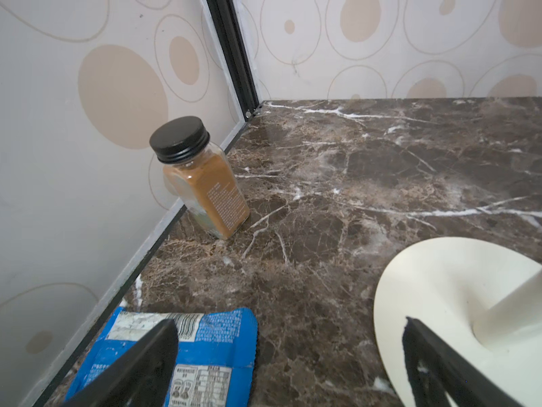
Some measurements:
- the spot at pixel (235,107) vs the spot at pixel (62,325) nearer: the spot at pixel (62,325)
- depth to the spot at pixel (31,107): 21 cm
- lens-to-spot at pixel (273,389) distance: 15 cm
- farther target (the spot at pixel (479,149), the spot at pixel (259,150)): the spot at pixel (259,150)
